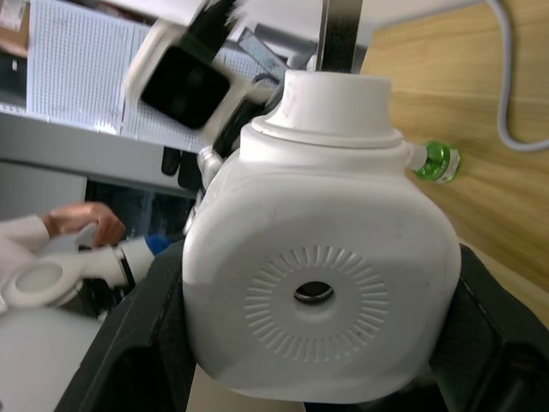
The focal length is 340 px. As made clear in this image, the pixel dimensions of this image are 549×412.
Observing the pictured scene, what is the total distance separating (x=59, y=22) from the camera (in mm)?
1124

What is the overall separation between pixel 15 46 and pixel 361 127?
149.3 cm

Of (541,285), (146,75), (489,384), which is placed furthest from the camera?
(541,285)

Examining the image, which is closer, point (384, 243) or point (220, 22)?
point (384, 243)

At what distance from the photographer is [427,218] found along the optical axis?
0.06m

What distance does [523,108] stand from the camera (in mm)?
319

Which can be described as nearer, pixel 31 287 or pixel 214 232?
pixel 214 232

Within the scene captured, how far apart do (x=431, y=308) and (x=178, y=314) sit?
53 millimetres

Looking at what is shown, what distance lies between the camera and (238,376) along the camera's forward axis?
0.08m

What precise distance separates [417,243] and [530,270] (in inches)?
11.77

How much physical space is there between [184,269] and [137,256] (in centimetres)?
34.2

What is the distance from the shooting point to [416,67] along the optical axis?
507mm

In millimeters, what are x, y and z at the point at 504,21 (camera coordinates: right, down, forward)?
(244, -197, 348)

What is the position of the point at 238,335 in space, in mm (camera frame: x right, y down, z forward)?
(-8, 28, 72)

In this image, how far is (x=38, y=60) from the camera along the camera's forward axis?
115.5cm

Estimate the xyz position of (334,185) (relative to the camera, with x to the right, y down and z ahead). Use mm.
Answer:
(11, -4, 62)

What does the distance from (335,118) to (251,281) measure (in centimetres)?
3.6

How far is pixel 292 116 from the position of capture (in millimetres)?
67

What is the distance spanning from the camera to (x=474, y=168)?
359 millimetres

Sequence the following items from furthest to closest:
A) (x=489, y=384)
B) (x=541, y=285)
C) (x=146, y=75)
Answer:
(x=541, y=285) > (x=146, y=75) > (x=489, y=384)

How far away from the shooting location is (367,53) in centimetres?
67.2

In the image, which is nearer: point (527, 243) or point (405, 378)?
point (405, 378)
